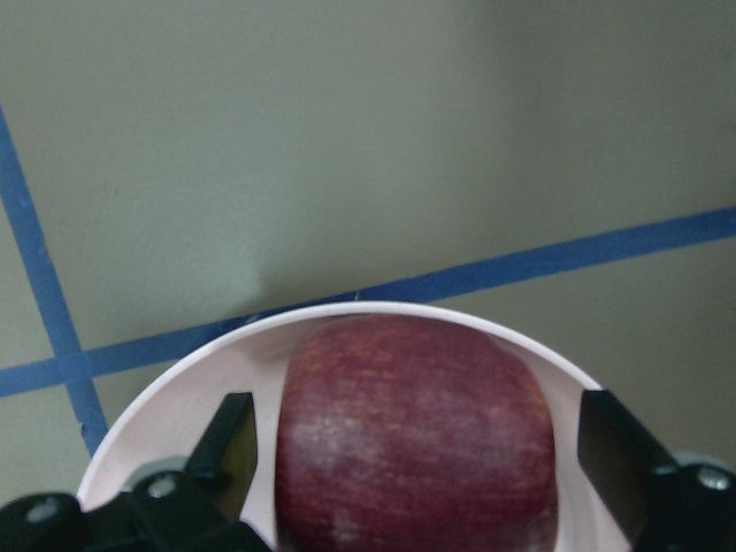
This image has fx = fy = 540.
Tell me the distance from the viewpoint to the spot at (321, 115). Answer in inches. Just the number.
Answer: 6.7
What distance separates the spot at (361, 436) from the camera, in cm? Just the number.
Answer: 11.2
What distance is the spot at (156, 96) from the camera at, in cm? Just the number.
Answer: 16.9
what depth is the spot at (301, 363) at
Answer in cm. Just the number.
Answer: 12.7
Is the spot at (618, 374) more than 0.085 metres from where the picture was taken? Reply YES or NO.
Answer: YES
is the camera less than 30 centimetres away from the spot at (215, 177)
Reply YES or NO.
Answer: YES
